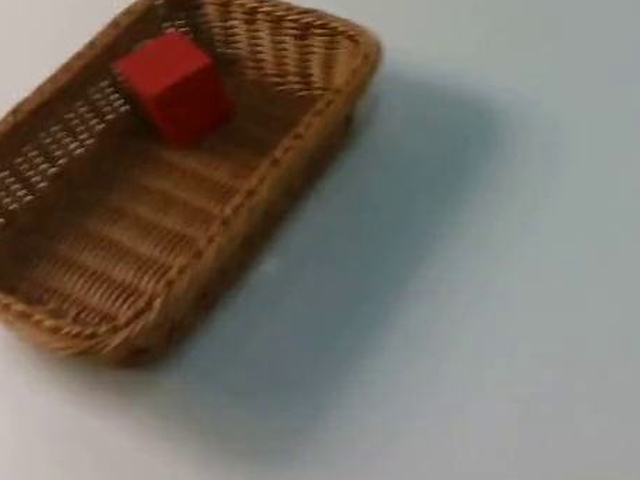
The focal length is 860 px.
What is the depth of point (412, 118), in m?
0.63
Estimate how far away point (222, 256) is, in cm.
50.5
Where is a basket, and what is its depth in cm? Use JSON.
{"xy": [284, 164], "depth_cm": 52.9}
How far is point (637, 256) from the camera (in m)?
0.53
